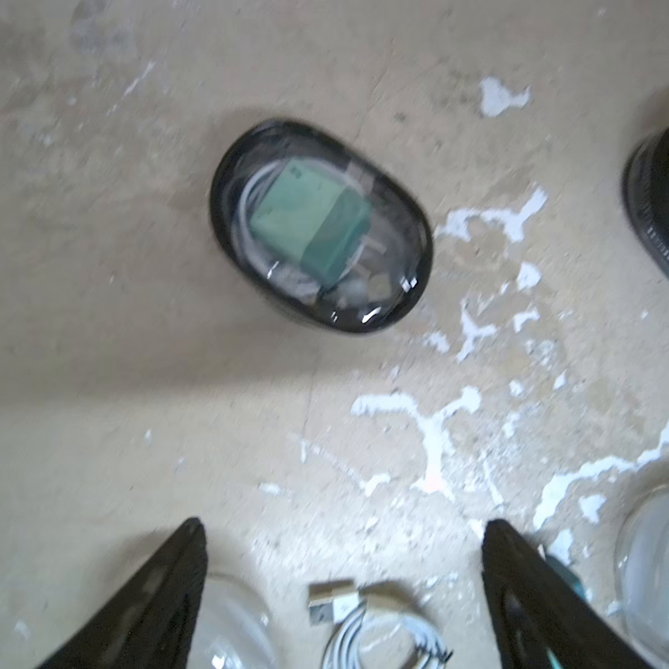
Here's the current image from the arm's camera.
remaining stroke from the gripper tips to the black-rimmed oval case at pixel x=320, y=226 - 10.9 centimetres
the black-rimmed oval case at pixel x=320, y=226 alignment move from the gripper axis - left by 1.1 centimetres and up by 5.1 centimetres
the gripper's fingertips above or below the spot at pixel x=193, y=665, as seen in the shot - above
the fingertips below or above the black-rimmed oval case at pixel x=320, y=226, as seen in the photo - below
